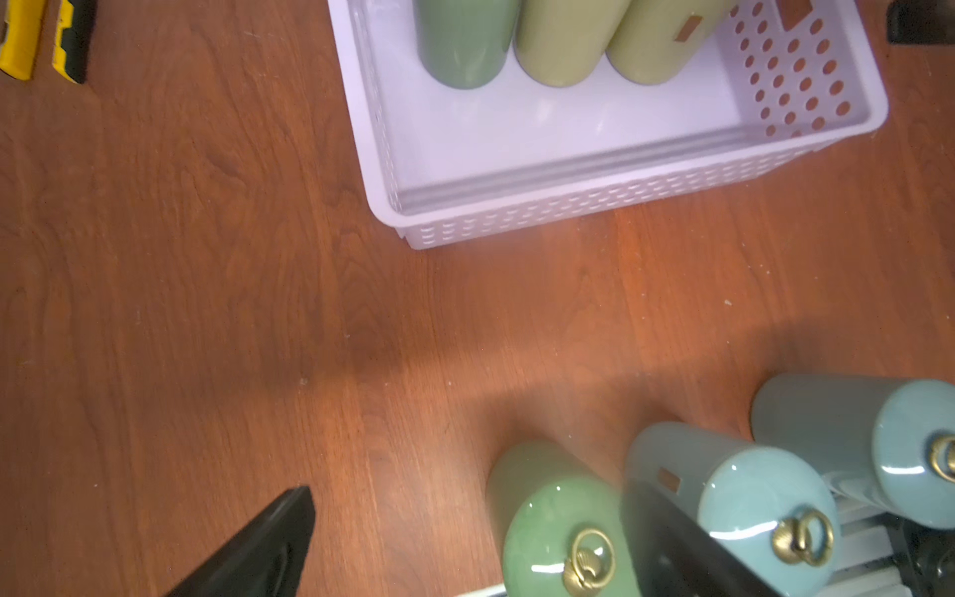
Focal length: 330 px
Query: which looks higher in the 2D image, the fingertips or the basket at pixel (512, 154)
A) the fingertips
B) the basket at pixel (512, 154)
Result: B
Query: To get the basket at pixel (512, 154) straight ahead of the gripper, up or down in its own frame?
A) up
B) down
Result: A
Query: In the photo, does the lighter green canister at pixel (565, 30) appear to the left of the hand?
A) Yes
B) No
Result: B
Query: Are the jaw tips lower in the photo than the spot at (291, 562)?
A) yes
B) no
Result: B
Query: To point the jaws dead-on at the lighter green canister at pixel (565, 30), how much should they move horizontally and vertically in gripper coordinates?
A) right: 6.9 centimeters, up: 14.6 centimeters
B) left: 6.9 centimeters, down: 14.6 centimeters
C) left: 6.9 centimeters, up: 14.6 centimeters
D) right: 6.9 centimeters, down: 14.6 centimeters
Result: A
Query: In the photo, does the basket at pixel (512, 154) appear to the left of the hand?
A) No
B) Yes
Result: A
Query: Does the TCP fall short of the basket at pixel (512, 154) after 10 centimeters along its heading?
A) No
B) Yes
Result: B
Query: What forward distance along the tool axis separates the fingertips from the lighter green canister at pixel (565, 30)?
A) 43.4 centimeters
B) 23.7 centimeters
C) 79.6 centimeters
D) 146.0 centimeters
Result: B
